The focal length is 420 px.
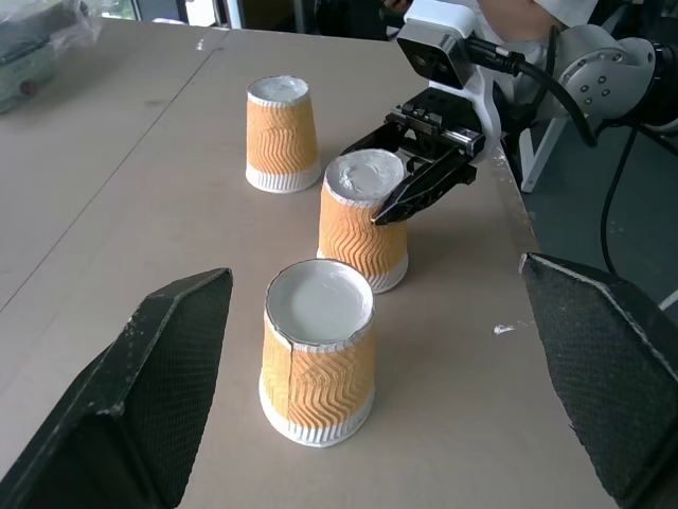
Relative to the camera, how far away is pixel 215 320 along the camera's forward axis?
89 mm

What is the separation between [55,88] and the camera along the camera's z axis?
0.515 meters

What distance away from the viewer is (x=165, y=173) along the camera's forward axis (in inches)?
16.06

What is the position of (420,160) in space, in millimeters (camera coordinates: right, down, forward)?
(59, -71, 310)

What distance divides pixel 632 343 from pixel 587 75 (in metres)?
0.294

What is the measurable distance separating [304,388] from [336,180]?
0.132 metres

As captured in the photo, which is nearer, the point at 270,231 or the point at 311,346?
the point at 311,346

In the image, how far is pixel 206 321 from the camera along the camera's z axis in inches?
3.28

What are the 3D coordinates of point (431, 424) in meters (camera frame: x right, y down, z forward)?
(0.054, 0.100, 0.247)

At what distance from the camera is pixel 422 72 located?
26.6cm

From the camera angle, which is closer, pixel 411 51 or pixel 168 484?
pixel 168 484

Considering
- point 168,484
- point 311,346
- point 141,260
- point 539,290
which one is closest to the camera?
point 168,484

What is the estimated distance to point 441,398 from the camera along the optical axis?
0.259 meters

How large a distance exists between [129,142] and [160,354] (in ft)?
1.471

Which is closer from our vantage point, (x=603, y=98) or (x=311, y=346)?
(x=311, y=346)

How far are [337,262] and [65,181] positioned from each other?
1.050 ft

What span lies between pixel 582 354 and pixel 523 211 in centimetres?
34.5

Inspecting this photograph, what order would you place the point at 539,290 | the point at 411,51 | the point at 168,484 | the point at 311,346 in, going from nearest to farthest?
the point at 168,484 → the point at 539,290 → the point at 311,346 → the point at 411,51

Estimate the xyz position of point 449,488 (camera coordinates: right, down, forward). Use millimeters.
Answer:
(59, 124, 223)

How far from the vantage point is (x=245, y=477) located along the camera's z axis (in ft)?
0.728

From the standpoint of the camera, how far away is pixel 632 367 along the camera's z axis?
0.064 meters

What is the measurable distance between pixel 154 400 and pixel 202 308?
2.2 centimetres

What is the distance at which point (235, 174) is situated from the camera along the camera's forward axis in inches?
16.22
